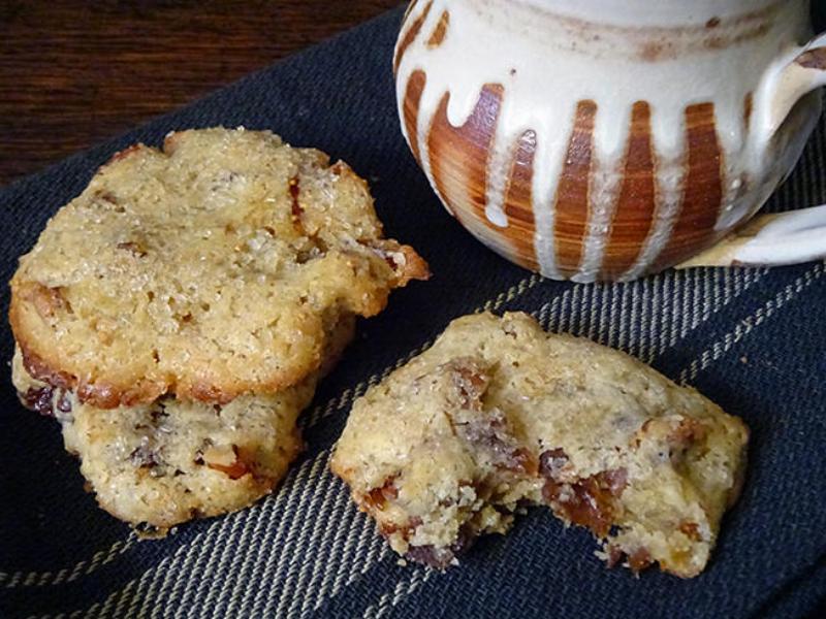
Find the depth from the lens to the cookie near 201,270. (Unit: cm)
Around 29.0 centimeters
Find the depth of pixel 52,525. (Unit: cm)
Around 28.7 centimeters
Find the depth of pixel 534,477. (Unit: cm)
Around 27.4 centimeters
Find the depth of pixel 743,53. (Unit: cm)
Around 27.2 centimeters
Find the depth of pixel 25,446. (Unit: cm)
Around 29.7 centimeters
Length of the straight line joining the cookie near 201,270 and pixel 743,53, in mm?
Around 100 millimeters
